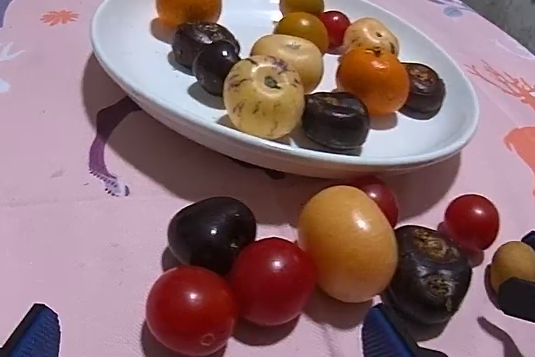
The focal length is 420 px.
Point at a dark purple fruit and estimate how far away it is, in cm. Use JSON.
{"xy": [212, 233], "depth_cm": 14.6}
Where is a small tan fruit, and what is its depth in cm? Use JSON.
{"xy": [513, 266], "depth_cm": 15.5}
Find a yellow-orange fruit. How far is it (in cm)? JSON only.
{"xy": [347, 243], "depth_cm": 13.7}
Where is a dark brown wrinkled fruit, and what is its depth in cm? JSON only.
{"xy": [431, 270], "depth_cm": 14.6}
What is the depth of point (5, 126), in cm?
21.1
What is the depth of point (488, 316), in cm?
15.7
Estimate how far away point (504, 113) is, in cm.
29.2
